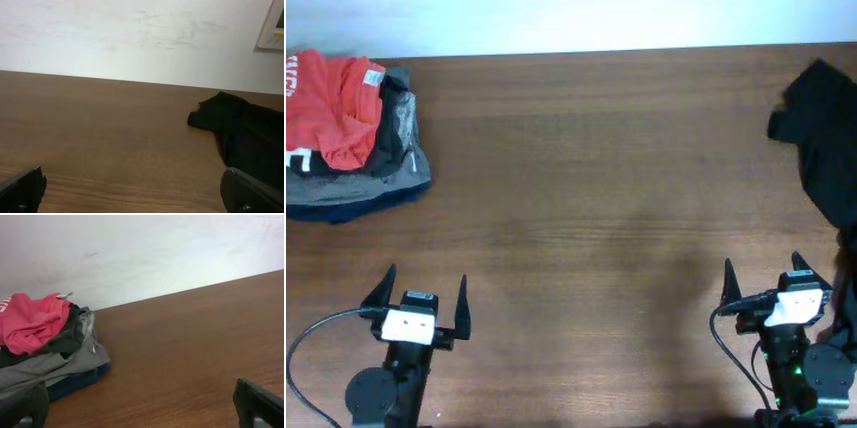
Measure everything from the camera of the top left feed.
How far left or right of the fingertips is the black shirt at pixel (265,142) in inches? Just the number. Use signs: + is left.
=> -10.3
